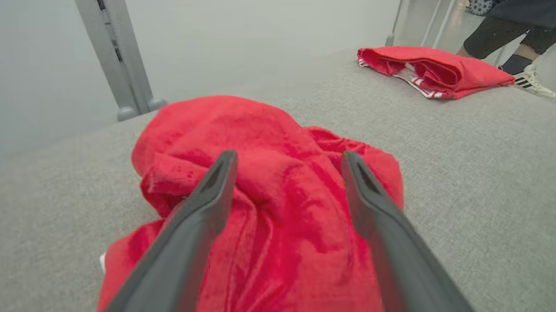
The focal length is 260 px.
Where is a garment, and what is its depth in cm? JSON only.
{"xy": [447, 76], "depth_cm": 36.6}
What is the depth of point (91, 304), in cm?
15.1
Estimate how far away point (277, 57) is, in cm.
75.9
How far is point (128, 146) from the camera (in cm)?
27.1
